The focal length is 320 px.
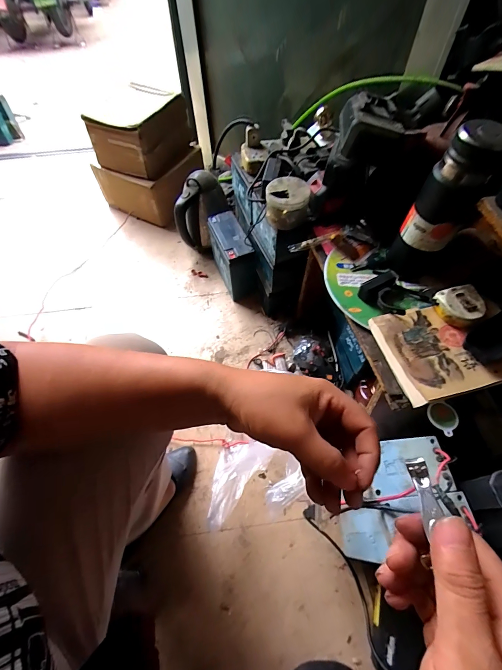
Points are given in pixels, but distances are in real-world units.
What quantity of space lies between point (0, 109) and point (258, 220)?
5.005 ft

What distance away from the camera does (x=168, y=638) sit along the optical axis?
1.779 ft

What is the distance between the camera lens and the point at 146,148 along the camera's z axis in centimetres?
91.6

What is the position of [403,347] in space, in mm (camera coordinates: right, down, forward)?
(233, 20, 482)

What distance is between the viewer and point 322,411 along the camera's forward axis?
9.55 inches

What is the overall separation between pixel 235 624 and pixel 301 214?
75.3cm

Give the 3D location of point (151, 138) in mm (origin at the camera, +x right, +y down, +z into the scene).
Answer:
(-287, -568, 912)

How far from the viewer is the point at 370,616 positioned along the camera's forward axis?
0.550 m

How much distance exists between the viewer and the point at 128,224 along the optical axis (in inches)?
43.51

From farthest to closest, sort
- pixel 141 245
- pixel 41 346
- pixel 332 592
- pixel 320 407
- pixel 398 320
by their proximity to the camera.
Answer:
pixel 141 245
pixel 332 592
pixel 398 320
pixel 41 346
pixel 320 407

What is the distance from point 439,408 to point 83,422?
1.494 ft

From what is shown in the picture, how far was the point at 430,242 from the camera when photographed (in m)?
0.505

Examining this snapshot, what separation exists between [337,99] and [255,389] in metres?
0.767

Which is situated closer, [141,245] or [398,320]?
[398,320]

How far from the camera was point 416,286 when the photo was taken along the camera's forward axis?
0.576 m

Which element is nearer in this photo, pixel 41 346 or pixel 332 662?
pixel 41 346

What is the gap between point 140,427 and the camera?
0.279 metres

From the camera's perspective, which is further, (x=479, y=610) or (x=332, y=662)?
(x=332, y=662)

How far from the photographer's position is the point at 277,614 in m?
0.558

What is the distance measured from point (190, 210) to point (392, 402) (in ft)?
2.239

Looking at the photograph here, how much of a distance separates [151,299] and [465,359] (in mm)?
792

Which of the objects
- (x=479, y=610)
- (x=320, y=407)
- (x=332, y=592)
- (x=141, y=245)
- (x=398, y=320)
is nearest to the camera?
(x=479, y=610)

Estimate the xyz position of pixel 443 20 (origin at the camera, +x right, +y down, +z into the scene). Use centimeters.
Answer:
(34.6, -56.5, 56.6)
